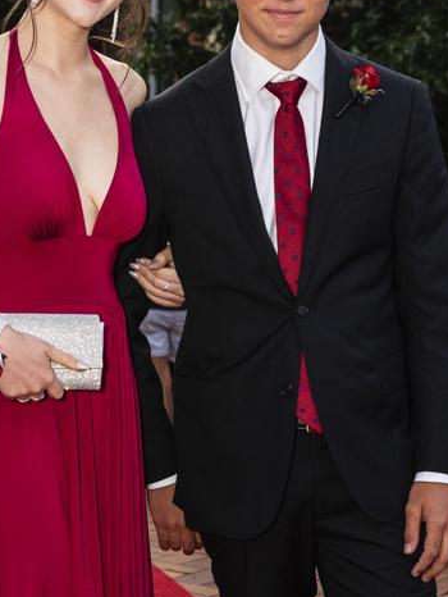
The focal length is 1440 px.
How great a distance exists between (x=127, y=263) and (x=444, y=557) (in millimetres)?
873

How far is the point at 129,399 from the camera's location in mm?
2865

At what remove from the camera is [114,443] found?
2.83m

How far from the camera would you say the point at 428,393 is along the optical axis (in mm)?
2807

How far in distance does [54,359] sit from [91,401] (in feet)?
0.69

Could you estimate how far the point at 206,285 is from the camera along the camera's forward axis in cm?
290

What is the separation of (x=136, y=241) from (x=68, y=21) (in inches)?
17.9

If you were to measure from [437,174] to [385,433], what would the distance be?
517 mm

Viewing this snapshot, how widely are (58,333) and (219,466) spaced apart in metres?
0.46

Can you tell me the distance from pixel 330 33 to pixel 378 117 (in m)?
10.6

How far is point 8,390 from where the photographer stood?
2.61 meters

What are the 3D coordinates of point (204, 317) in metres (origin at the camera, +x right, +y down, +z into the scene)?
(-0.04, 0.04, 2.92)

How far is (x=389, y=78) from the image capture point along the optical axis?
2899 mm

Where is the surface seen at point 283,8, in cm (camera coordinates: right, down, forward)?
(12, -56, 285)

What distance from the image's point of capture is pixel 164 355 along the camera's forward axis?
8270mm

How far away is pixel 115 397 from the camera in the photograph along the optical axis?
9.31 feet

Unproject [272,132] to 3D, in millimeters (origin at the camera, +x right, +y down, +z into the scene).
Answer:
(96, -332, 2933)

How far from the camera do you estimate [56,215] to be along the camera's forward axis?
9.07 feet
